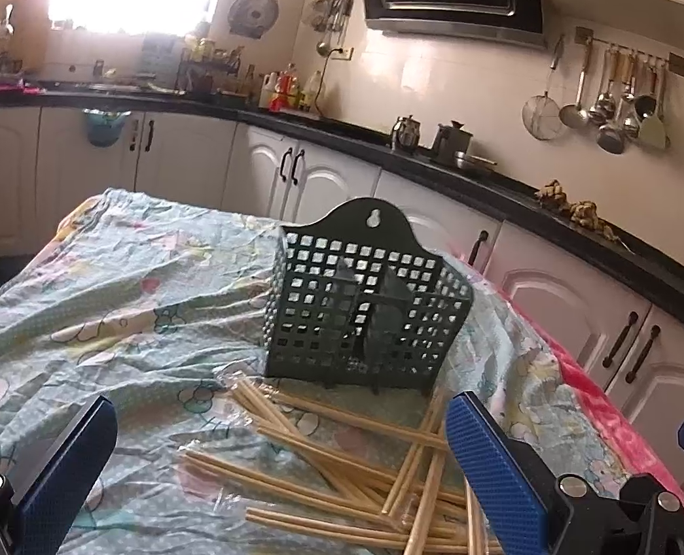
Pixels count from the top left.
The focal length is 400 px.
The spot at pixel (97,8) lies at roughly 137.2 cm from the camera.
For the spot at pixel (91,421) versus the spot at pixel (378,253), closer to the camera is the spot at pixel (91,421).
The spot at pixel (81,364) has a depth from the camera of 27.9 cm.
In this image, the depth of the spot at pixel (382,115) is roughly 175.4 cm.
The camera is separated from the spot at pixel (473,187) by 88.7 cm.
